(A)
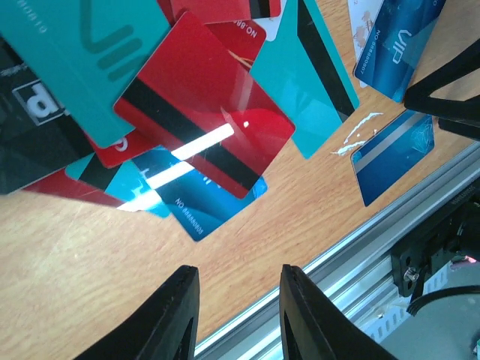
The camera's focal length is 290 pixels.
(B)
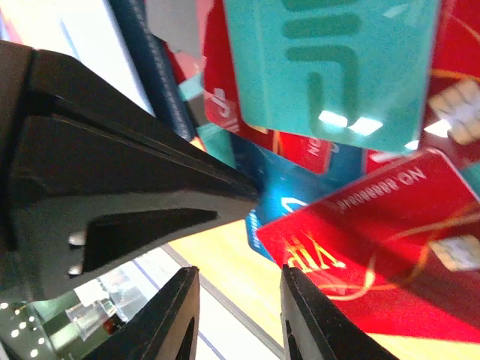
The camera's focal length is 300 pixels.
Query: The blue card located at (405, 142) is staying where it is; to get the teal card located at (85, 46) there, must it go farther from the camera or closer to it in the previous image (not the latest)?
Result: farther
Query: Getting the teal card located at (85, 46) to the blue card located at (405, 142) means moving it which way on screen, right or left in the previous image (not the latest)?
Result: right
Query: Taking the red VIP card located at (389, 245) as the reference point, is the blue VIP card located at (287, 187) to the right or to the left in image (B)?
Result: left
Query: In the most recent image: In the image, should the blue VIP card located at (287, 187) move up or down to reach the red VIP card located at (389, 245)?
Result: down
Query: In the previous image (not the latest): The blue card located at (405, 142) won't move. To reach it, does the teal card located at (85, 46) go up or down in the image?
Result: down
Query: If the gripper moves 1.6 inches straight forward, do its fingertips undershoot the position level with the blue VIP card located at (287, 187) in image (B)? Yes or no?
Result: no
